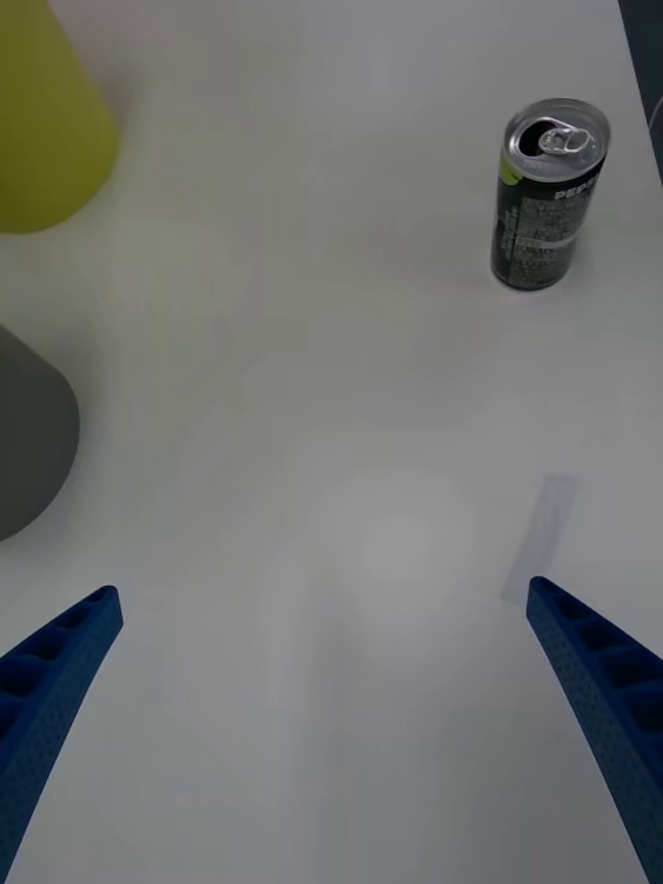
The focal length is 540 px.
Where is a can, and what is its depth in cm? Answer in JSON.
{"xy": [551, 163], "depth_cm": 27.2}
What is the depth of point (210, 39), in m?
0.507
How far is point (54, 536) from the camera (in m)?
0.383
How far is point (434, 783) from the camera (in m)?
0.288
